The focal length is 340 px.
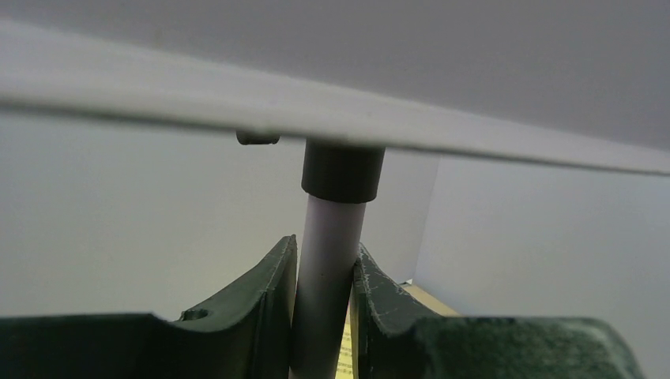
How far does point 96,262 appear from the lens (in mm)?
511

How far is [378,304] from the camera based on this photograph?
0.265ft

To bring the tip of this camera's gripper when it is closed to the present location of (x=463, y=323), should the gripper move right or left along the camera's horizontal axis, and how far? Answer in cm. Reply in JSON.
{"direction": "right", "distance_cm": 2.0}

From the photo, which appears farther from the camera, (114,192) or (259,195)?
(259,195)

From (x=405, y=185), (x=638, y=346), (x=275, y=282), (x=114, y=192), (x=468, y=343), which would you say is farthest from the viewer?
(x=405, y=185)

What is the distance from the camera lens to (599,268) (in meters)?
0.602

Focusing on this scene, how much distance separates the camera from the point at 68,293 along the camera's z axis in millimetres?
501

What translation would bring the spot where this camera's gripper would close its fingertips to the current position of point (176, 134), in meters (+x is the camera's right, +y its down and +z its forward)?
(-0.244, -0.113, 0.372)

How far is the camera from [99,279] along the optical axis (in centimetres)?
52.0

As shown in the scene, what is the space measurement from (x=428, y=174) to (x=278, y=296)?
0.823 metres

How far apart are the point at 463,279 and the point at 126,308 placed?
0.716 metres

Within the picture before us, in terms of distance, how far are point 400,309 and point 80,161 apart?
54.2 centimetres

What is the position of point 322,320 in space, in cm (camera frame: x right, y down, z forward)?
(-0.6, 4.4, 11.7)

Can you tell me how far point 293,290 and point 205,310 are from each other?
0.056 m

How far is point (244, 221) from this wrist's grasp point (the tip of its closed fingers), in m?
0.509

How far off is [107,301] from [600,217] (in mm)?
844

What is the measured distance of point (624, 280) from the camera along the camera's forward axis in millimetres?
574

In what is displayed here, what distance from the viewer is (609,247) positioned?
1.925 feet

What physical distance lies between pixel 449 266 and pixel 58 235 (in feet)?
2.609

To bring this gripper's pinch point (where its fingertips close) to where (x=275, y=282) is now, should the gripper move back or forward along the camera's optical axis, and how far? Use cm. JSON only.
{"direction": "back", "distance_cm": 4.8}

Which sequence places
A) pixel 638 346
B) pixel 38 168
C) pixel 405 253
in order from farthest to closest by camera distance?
pixel 405 253 → pixel 638 346 → pixel 38 168

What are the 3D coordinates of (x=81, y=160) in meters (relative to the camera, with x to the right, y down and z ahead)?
(-0.358, -0.044, 0.465)

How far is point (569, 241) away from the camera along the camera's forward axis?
0.638 meters

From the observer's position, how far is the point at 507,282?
0.743m

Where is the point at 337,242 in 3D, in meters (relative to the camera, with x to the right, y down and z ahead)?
(-0.001, 0.016, 0.110)

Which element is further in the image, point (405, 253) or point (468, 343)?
point (405, 253)

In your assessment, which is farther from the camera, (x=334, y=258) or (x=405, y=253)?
(x=405, y=253)
